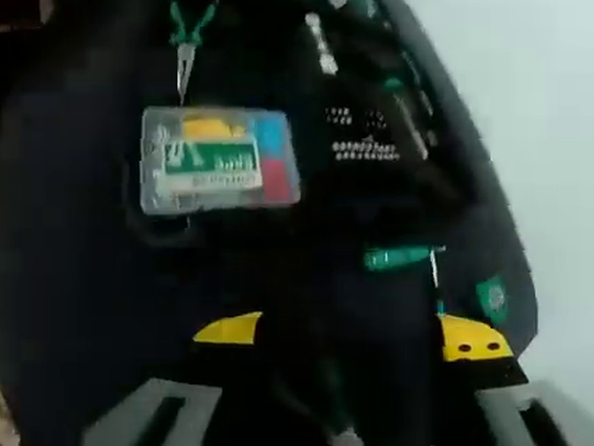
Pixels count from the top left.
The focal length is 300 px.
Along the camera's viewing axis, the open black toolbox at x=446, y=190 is 31.1 cm out.
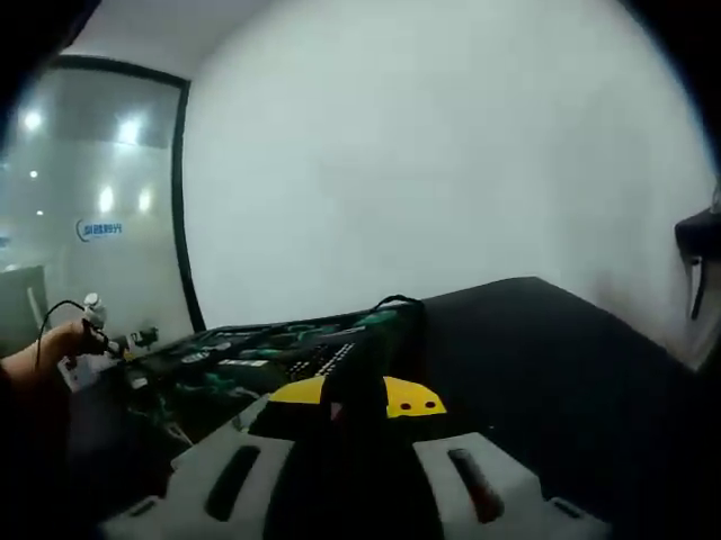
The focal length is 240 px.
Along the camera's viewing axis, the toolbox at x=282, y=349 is 30.9 cm out.
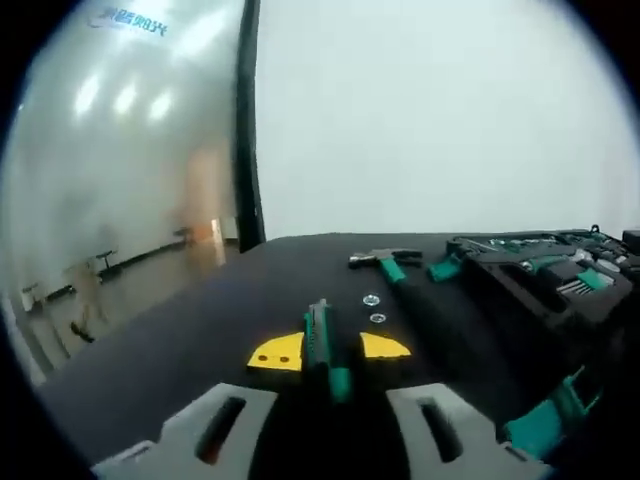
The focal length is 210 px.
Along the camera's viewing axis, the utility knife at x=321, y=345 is 11.2 cm out.
